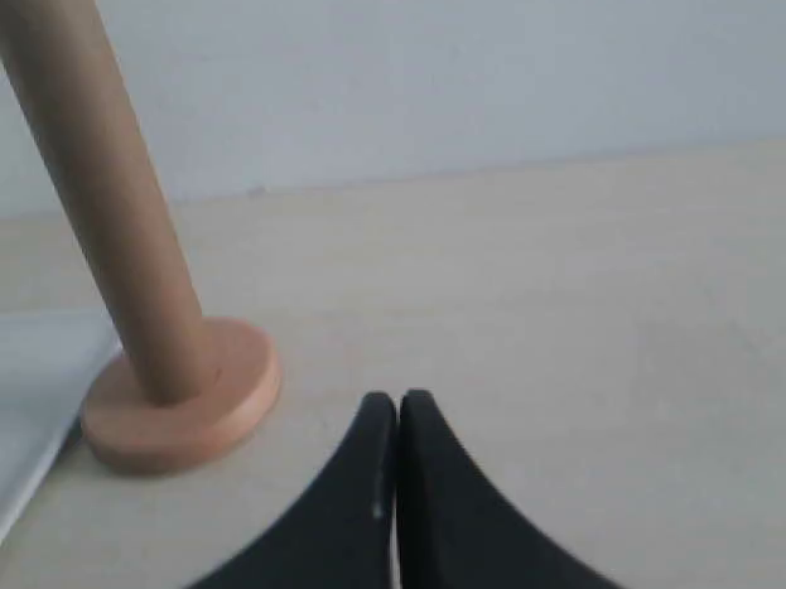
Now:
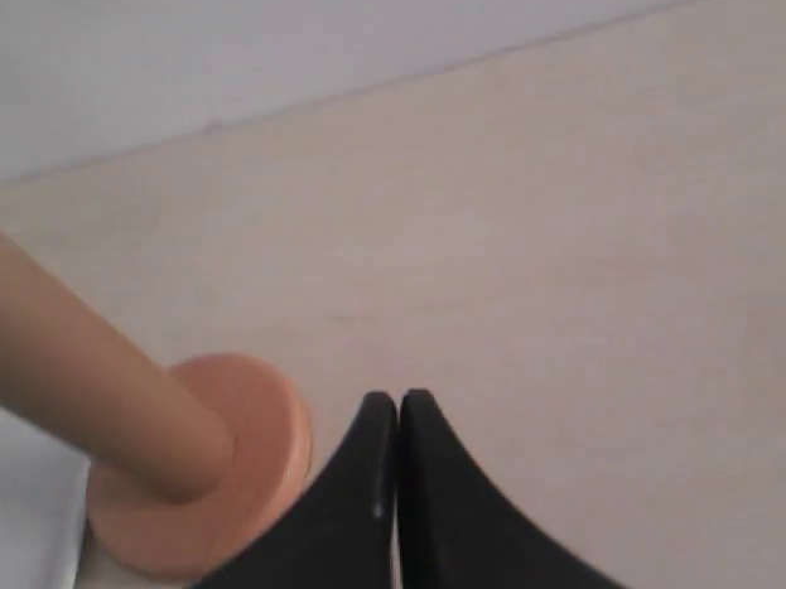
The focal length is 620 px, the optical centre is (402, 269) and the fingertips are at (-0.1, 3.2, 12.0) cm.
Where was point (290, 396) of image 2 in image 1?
[270, 349]
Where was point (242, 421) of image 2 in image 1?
[228, 361]
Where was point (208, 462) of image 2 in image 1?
[195, 374]
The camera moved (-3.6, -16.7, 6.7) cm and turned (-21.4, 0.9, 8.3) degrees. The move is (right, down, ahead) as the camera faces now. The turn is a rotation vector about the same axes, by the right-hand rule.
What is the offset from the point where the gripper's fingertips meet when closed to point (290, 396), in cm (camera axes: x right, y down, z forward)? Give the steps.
Same point in image 1: (270, 349)
Lens distortion: small
Corrected for the turn = (270, 349) rotated by (21.4, -0.9, -8.3) degrees = (254, 134)
Parallax in y = 134 − 396 = -262 px
Pixels from centre = 134 − 269 = -135 px
Depth = (focal length × move down − pixels from centre × move ahead) ÷ parallax = (620 × (-16.7) − (-135) × 6.7) ÷ (-262) = (-10354 − (-904.5)) ÷ (-262) = -9449.5 ÷ (-262) = 36.1 cm
Right of the camera = (x − centre x) × depth ÷ focal length = (290 − 402) × 36.1 ÷ 620 = -6.5 cm
Down from the camera = (y − centre y) × depth ÷ focal length = (396 − 269) × 36.1 ÷ 620 = 7.4 cm
Offset = (right, down, depth) − fingertips = (-6.5, 7.4, 36.1) − (-0.1, 3.2, 12.0) = (-6.4, 4.2, 24.1) cm
Between the fingers? no
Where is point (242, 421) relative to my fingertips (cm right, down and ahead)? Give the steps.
Same point in image 1: (228, 361)
Lens distortion: small
Corrected for the turn = (228, 361) rotated by (21.4, -0.9, -8.3) degrees = (214, 153)
Parallax in y = 153 − 421 = -268 px
Pixels from centre = 153 − 269 = -116 px
Depth = (focal length × move down − pixels from centre × move ahead) ÷ parallax = (620 × (-16.7) − (-116) × 6.7) ÷ (-268) = (-10354 − (-777.2)) ÷ (-268) = -9576.8 ÷ (-268) = 35.7 cm
Right of the camera = (x − centre x) × depth ÷ focal length = (242 − 402) × 35.7 ÷ 620 = -9.2 cm
Down from the camera = (y − centre y) × depth ÷ focal length = (421 − 269) × 35.7 ÷ 620 = 8.8 cm
Offset = (right, down, depth) − fingertips = (-9.2, 8.8, 35.7) − (-0.1, 3.2, 12.0) = (-9.1, 5.6, 23.7) cm
Between the fingers? no
